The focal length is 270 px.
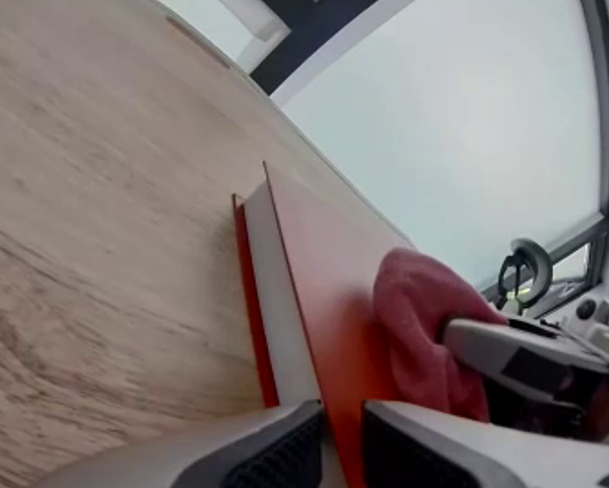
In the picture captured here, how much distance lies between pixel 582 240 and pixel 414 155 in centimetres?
130.0

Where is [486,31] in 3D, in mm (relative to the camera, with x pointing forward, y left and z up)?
(626, -534, 673)

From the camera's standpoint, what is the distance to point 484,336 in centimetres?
12.5

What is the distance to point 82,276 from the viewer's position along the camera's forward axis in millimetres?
93

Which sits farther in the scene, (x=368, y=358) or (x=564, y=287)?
(x=564, y=287)

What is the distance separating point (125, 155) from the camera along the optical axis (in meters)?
0.143

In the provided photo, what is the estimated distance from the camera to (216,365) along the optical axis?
0.113 meters

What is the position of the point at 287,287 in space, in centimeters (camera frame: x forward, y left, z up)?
(13.6, 0.9, -2.2)

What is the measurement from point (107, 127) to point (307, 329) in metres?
0.161

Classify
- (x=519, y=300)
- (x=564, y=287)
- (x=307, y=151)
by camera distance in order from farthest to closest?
(x=564, y=287) > (x=519, y=300) > (x=307, y=151)

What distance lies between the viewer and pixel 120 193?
0.128m

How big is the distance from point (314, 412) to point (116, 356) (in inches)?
3.08

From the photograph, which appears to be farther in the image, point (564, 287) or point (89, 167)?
point (564, 287)

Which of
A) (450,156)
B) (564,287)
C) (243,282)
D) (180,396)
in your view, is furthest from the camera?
(564,287)

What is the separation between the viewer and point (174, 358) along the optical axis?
10.2cm

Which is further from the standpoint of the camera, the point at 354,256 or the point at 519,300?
the point at 519,300

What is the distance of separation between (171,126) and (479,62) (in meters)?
0.958

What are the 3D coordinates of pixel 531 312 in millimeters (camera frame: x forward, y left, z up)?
(1752, -1852, -543)

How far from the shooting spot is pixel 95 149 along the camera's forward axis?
12.8 cm

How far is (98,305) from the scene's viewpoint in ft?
0.303

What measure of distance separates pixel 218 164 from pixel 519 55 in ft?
3.465

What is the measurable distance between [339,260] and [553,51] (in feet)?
3.824

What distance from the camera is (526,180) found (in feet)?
3.229
